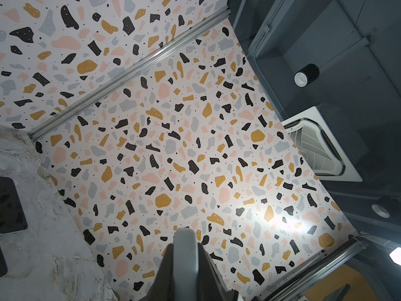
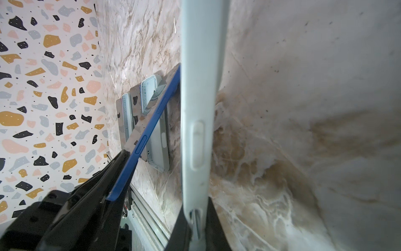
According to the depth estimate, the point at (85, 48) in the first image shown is 49.5 cm from the camera.
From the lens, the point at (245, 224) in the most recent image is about 12.9 cm away.
